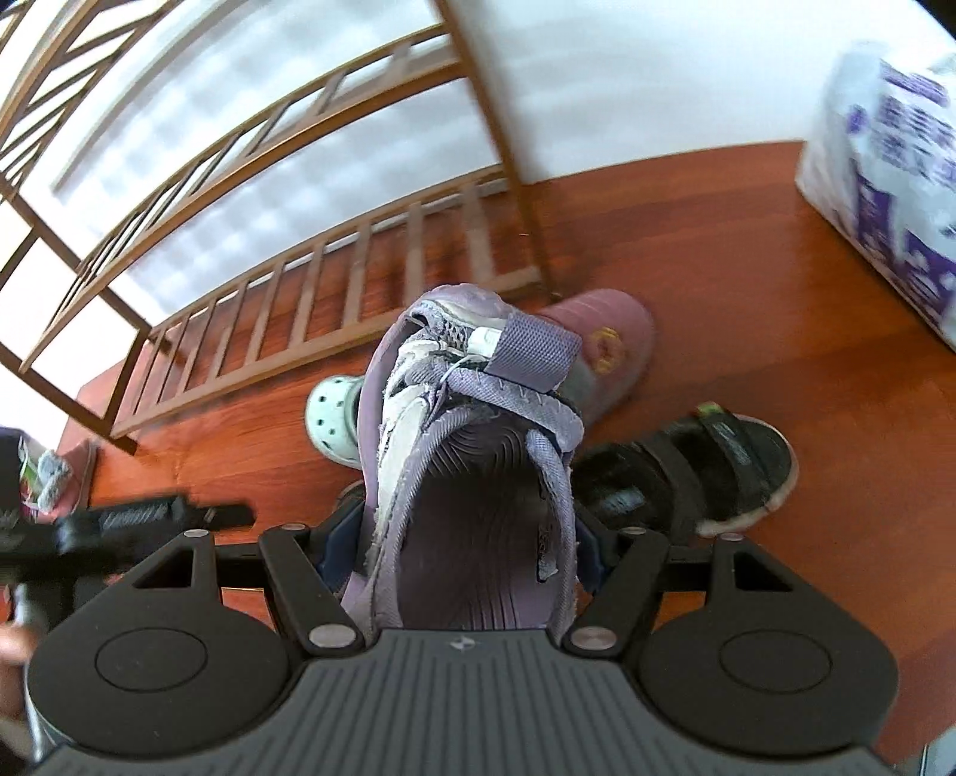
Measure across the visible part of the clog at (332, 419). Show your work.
Actual size ≈ 7.9 cm
Opposite edges: (331, 460), (334, 376)
Size in the image = √((334 − 331)² + (460 − 376)²) = 84 px
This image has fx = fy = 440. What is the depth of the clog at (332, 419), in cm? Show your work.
Depth = focal length × actual size ÷ size in the image = 440 × 7.9 ÷ 84 = 41.4 cm
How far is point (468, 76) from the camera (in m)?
0.217
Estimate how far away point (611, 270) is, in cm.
41.4
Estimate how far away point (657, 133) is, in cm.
45.6
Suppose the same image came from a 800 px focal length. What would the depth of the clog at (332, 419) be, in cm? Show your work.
Depth = focal length × actual size ÷ size in the image = 800 × 7.9 ÷ 84 = 75.2 cm
